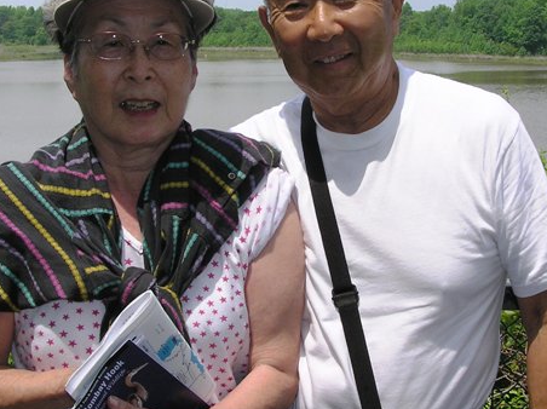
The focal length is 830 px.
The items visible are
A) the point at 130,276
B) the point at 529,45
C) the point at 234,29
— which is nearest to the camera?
the point at 130,276

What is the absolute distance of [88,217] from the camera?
2.02 m

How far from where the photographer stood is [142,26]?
2089mm

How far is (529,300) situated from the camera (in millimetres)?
2215

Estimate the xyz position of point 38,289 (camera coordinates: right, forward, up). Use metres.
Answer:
(-0.54, 1.94, -0.20)

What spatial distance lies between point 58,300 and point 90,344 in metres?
0.13

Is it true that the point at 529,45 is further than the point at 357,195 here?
Yes

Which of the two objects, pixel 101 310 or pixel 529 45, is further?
pixel 529 45

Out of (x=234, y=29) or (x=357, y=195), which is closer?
(x=357, y=195)

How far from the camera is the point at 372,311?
84.8 inches

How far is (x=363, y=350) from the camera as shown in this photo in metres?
2.11

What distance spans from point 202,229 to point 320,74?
533 millimetres

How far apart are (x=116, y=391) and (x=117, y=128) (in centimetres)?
66

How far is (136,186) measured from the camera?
7.10ft

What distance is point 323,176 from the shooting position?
221 cm

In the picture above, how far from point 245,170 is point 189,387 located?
554 millimetres

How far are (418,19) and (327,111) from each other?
42364 millimetres

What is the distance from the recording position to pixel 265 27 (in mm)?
2382

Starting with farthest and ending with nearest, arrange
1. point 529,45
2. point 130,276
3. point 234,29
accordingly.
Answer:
1. point 529,45
2. point 234,29
3. point 130,276

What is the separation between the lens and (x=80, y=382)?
172cm

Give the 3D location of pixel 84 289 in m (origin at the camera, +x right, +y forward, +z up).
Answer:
(-0.43, 1.92, -0.20)

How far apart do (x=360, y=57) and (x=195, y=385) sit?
942 millimetres

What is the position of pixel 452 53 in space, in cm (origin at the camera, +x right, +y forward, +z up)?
(792, 3651, 668)
